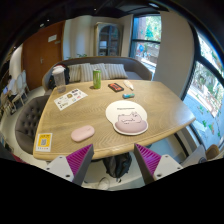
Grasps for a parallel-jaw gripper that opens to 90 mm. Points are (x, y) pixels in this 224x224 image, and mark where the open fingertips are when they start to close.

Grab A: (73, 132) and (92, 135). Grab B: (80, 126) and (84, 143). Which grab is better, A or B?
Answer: B

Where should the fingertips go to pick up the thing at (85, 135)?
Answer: [[80, 126], [86, 142]]

